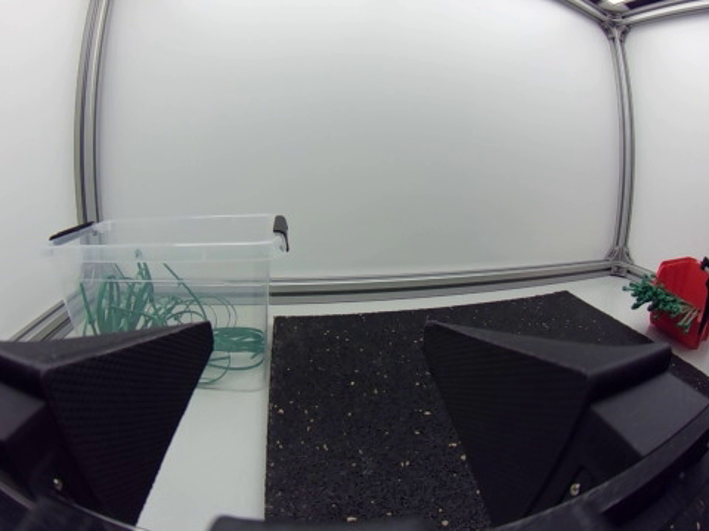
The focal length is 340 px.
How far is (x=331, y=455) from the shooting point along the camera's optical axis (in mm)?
253

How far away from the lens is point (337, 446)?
26.4 centimetres

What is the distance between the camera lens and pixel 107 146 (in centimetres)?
48.1

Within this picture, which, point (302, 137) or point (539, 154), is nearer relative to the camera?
point (302, 137)

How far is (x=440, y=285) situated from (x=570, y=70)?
2.196 ft

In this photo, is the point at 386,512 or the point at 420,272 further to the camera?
the point at 420,272

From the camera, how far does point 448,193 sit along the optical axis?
65.1 cm

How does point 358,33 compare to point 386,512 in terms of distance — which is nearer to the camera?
point 386,512

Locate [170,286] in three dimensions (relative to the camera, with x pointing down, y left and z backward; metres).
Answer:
(0.023, 0.174, -0.285)

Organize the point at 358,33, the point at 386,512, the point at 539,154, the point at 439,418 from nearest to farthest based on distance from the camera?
1. the point at 386,512
2. the point at 439,418
3. the point at 358,33
4. the point at 539,154

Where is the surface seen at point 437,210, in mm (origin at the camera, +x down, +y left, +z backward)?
(-109, -170, -656)

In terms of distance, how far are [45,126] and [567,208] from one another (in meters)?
1.129

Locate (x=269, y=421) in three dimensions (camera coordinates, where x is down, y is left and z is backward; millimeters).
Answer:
(150, 77, -288)

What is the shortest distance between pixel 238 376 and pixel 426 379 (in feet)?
0.692

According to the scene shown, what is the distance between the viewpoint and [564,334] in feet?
1.487

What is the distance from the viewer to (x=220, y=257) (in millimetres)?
275

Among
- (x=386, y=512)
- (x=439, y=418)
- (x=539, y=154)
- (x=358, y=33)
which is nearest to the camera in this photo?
(x=386, y=512)

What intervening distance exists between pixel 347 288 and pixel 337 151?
25.3 cm

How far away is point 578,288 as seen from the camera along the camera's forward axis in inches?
27.15

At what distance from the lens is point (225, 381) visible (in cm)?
34.1

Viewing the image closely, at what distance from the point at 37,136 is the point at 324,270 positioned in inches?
22.88

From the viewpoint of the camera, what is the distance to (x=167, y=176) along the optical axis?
52.9 centimetres

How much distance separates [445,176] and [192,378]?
2.071 ft
